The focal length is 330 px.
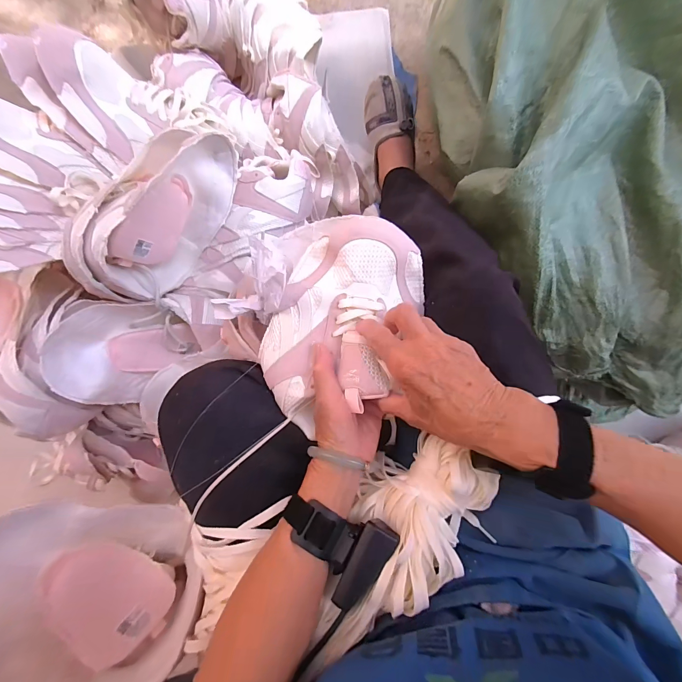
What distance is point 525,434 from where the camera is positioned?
0.742ft

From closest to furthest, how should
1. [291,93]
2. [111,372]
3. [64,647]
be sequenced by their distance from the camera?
1. [64,647]
2. [111,372]
3. [291,93]

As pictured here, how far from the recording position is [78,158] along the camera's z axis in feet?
1.361

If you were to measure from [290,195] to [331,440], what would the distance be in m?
0.355

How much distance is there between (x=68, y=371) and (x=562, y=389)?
86.4 cm

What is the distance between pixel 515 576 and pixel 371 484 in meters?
0.145

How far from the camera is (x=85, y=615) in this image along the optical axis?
0.317 meters

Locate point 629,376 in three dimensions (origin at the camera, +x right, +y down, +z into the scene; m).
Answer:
(0.435, 0.053, 0.495)

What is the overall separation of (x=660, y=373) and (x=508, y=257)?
28.0 centimetres

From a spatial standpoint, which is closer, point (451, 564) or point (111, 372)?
point (451, 564)

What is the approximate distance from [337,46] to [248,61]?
0.223 meters

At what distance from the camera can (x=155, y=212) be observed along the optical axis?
40.4cm

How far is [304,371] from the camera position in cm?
33.0

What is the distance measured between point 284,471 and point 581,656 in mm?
253

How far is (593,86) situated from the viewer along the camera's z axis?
14.68 inches

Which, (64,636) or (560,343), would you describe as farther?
(560,343)

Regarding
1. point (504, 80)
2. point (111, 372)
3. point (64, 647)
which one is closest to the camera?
point (64, 647)

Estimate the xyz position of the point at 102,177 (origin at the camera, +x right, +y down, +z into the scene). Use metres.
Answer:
(-0.296, -0.203, 0.408)

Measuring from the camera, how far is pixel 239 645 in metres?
0.231

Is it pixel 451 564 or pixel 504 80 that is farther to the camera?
pixel 504 80

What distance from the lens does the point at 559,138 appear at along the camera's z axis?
37.5 cm

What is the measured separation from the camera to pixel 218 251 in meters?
0.481

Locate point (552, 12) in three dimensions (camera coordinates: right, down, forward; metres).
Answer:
(0.266, -0.413, 0.413)
